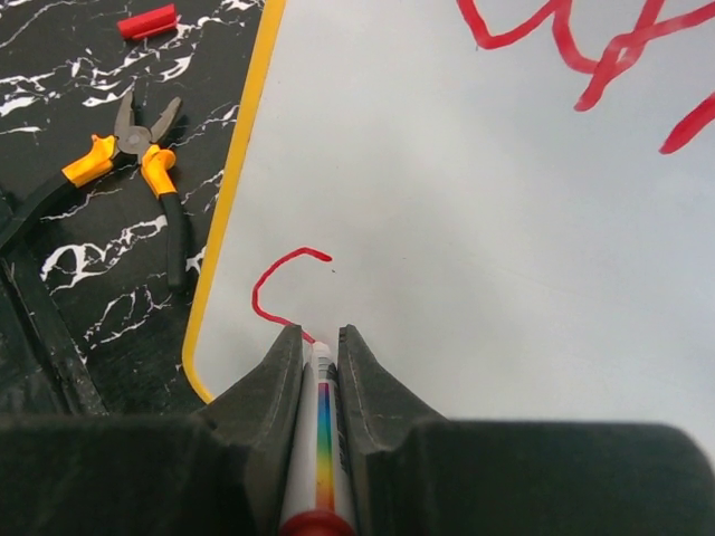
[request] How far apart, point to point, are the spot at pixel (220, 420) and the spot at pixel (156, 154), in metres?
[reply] Around 0.243m
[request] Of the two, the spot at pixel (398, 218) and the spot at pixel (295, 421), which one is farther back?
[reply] The spot at pixel (398, 218)
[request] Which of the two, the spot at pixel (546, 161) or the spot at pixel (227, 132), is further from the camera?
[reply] The spot at pixel (227, 132)
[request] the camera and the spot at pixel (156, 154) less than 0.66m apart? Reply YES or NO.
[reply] YES
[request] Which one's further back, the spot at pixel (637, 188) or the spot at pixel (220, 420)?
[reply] The spot at pixel (637, 188)
